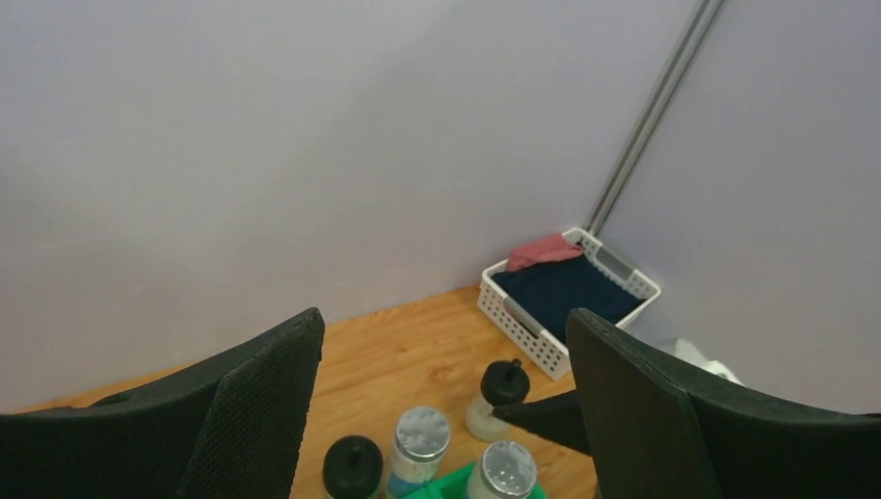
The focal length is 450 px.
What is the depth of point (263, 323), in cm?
64.9
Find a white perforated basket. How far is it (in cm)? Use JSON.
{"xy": [527, 333], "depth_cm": 72.9}
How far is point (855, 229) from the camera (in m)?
0.584
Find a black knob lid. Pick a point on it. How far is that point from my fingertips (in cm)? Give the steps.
Where the fingertips would meet: pixel (446, 310), depth: about 14.9 cm
Black knob lid: pixel (353, 457), depth: about 44.4 cm
Ahead = object depth - fingertip depth = 44.4 - 14.9 = 29.5 cm
Right of the fingertips: about -9.3 cm
Down from the fingertips: about 18.4 cm
Total distance = sqrt(ahead^2 + right^2 + down^2) = sqrt(29.5^2 + (-9.3)^2 + 18.4^2) = 36.0 cm
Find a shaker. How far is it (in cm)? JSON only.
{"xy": [506, 379], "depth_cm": 57.6}
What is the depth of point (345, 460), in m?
0.460
